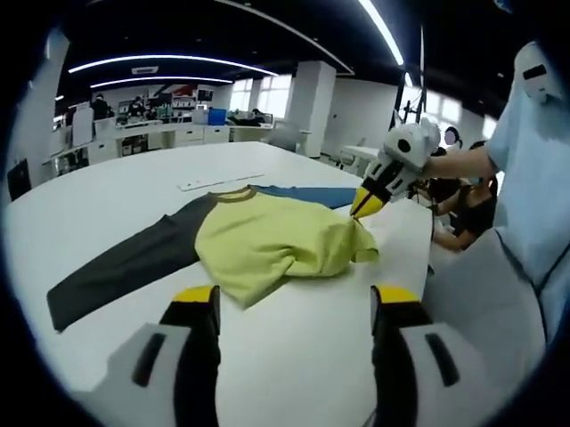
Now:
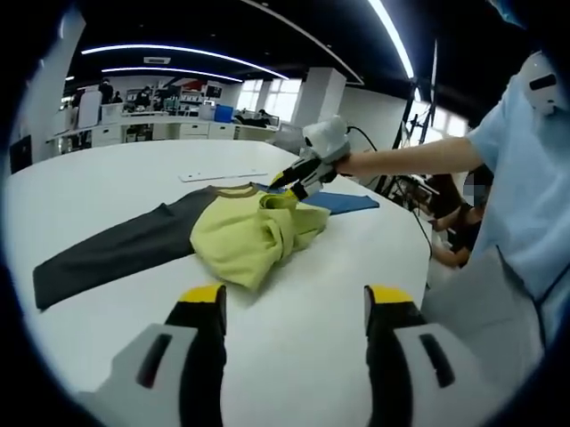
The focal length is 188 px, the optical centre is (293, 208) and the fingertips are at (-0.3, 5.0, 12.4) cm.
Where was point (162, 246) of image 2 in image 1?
[169, 257]
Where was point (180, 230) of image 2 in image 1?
[184, 240]
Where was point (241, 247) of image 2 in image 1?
[245, 252]
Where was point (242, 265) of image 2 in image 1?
[247, 270]
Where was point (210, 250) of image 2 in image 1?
[214, 256]
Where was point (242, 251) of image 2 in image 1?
[246, 255]
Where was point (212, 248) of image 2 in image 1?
[216, 254]
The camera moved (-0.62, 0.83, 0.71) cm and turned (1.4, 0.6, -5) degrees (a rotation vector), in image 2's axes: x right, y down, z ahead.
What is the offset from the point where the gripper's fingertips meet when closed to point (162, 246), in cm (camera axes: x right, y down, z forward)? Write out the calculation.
In image 1: (169, 257)
Lens distortion: too large to triangulate
Estimated depth ≈ 22.3 cm
Right of the camera ≈ -19.2 cm
Down from the camera ≈ 5.7 cm
Offset = (right, down, depth) - fingertips = (-19.2, 5.7, 22.3) - (-0.3, 5.0, 12.4) = (-18.9, 0.7, 9.9) cm
If I closed now, would that point be between the fingertips? no
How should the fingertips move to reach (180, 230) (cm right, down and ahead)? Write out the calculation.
In image 1: (184, 240)
Lens distortion: too large to triangulate
Estimated depth ≈ 26.6 cm
Right of the camera ≈ -18.4 cm
Down from the camera ≈ 3.7 cm
Offset = (right, down, depth) - fingertips = (-18.4, 3.7, 26.6) - (-0.3, 5.0, 12.4) = (-18.1, -1.3, 14.2) cm
If I closed now, would that point be between the fingertips? no
